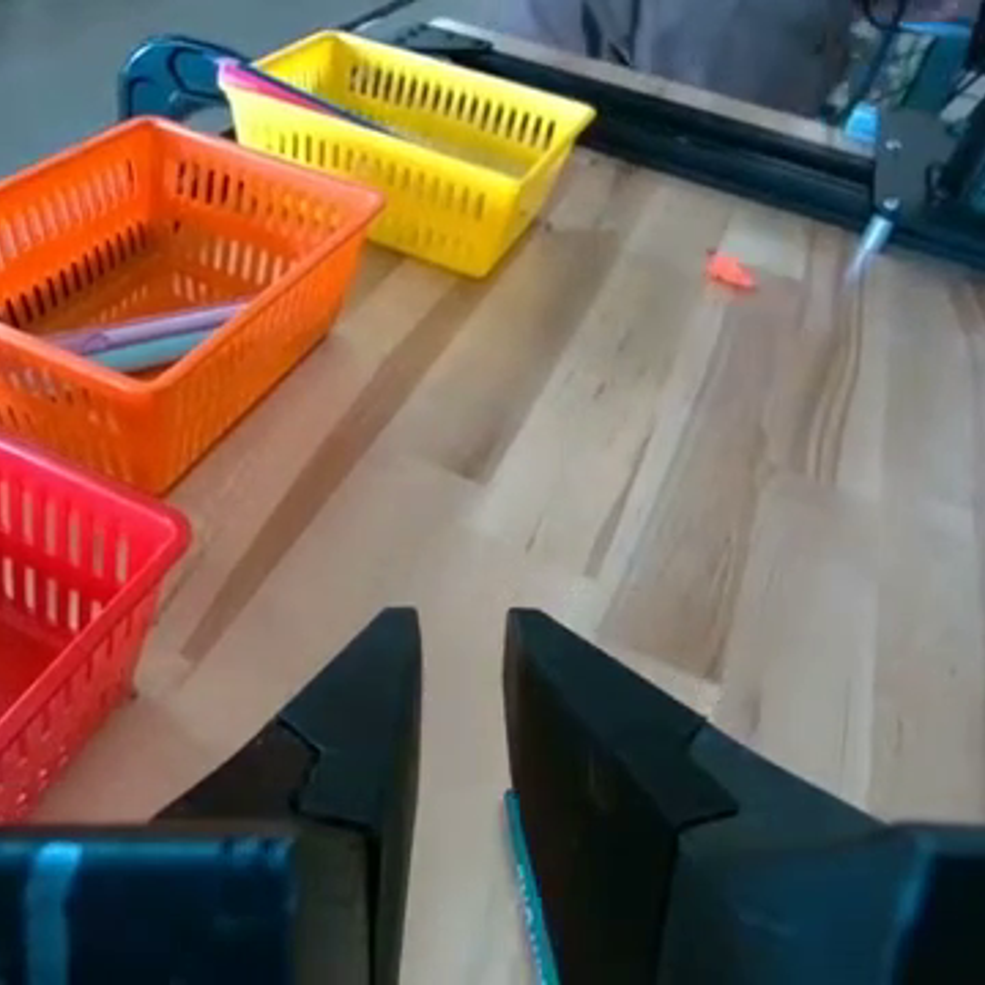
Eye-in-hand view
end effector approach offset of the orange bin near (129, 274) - 277 millimeters
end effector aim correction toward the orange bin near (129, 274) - 120 millimeters to the left, 18 millimeters up
